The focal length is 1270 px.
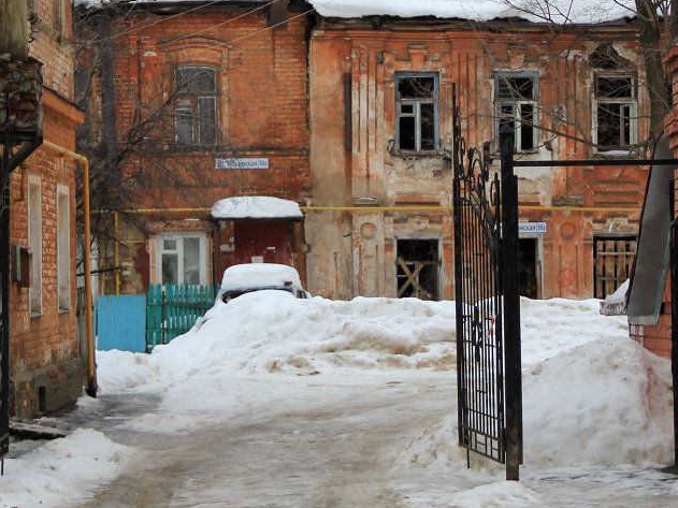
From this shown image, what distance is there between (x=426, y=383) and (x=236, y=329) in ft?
15.1

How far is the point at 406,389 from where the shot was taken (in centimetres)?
1715

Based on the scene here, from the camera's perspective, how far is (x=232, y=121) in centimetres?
2826

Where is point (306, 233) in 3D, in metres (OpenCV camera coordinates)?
(-0.70, -0.45, 27.79)

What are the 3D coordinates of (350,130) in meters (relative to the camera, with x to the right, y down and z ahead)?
(0.26, -2.73, 27.87)

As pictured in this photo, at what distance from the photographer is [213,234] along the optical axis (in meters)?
28.0

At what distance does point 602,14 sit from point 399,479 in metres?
19.8

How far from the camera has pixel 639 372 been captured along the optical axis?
1009 cm

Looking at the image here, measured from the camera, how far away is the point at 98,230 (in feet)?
88.5

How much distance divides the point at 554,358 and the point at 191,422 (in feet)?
16.0

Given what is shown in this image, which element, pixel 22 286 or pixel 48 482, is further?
pixel 22 286

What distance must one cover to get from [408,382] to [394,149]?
10.6 meters

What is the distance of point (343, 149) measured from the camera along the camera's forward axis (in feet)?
91.5

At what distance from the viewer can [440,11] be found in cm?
2759

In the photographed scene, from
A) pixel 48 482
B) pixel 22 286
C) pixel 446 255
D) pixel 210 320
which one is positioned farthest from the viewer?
pixel 446 255

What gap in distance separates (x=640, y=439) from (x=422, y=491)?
1.80 meters

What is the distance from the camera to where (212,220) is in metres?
27.9

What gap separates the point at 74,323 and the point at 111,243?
11622 mm

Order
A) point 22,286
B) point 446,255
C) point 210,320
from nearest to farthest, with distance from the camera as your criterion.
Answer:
point 22,286 → point 210,320 → point 446,255

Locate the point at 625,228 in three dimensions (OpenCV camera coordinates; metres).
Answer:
(6.32, -0.57, 27.82)

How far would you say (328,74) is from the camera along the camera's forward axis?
2796 cm

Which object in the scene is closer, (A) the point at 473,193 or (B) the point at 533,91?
(A) the point at 473,193

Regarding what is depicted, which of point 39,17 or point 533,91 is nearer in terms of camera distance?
point 39,17
